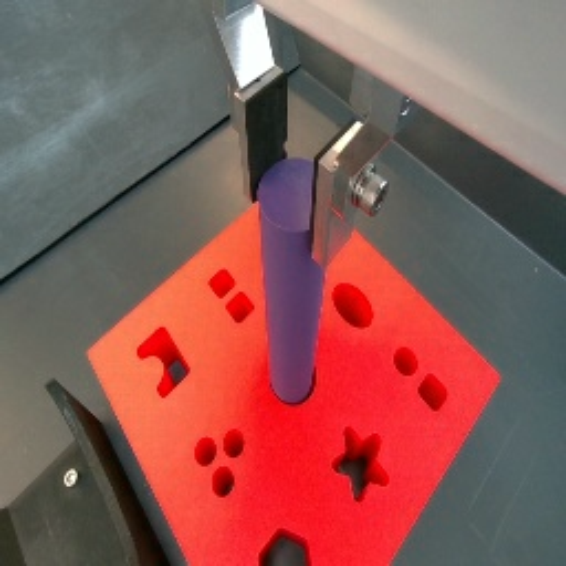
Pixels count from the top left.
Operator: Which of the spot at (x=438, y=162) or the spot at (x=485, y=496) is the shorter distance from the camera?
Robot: the spot at (x=485, y=496)
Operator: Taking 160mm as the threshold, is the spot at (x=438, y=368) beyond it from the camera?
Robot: yes
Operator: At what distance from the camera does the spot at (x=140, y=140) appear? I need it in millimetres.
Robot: ~407mm
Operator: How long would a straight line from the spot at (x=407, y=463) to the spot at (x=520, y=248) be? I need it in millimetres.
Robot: ~247mm
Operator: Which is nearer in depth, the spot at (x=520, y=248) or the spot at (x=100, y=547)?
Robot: the spot at (x=100, y=547)
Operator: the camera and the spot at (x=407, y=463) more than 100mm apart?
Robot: yes
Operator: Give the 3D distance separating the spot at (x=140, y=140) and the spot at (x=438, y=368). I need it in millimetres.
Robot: ~365mm
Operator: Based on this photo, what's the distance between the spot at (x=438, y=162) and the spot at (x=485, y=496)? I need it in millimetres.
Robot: ~269mm
